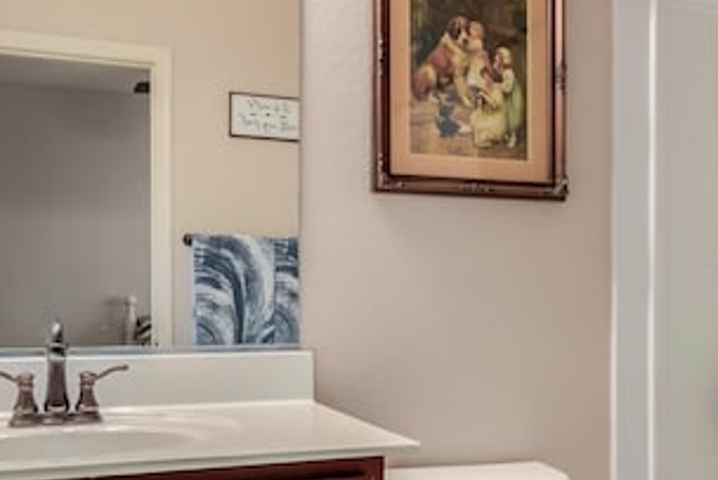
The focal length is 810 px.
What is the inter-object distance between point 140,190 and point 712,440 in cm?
154

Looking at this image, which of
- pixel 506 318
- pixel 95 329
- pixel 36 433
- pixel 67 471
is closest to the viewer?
pixel 67 471

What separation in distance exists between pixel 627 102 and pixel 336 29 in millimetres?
760

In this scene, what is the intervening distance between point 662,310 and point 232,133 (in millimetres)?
1144

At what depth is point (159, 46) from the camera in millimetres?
1710

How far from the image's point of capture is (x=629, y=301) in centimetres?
201

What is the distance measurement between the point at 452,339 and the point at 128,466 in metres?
0.97

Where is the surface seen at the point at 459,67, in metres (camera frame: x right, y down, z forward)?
(0.23, -0.39, 1.91)

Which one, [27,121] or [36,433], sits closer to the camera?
[36,433]

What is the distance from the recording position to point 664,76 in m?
2.09

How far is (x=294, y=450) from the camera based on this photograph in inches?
44.6

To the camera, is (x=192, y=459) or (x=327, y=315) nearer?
(x=192, y=459)

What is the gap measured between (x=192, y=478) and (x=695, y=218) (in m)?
1.53

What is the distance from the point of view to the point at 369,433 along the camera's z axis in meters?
1.26

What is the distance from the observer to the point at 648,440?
2.00 meters

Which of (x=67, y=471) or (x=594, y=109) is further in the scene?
(x=594, y=109)

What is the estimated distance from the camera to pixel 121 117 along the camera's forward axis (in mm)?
1673

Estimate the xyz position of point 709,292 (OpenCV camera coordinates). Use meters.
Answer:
(0.90, 0.14, 2.09)

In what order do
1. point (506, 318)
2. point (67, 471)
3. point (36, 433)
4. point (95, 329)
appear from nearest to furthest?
1. point (67, 471)
2. point (36, 433)
3. point (95, 329)
4. point (506, 318)

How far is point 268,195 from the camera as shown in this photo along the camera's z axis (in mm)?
1728

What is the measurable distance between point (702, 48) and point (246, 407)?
148 cm

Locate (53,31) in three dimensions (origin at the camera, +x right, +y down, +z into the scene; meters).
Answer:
(-0.60, -0.40, 1.64)

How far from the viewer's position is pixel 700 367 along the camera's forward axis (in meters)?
2.07
